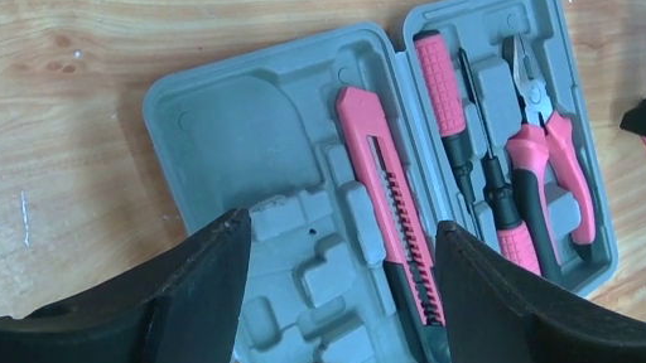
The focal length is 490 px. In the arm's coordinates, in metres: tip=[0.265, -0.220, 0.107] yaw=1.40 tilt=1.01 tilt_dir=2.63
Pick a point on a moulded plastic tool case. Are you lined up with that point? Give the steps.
Moulded plastic tool case: at (244, 127)
Going straight down, the gripper lands at: (262, 212)
Gap right in the picture ≈ -0.005 m
Gap up in the picture ≈ 0.038 m
Picture right, in the arm's axes = (cos(yaw), sin(yaw)) = (cos(1.40), sin(1.40)) = (0.170, 0.985)
Picture up, in the arm's axes = (-sin(yaw), cos(yaw)) = (-0.985, 0.170)
Move = gap right × picture right + gap up × picture up = -0.005 × (0.170, 0.985) + 0.038 × (-0.985, 0.170) = (-0.038, 0.002) m
Target = tip + move = (0.265, -0.220) + (-0.038, 0.002) = (0.227, -0.218) m
Length of the move = √((-0.038)² + 0.002²) = 0.038 m
Lined up (within 0.02 m)? 0.038 ≥ 0.02, so no
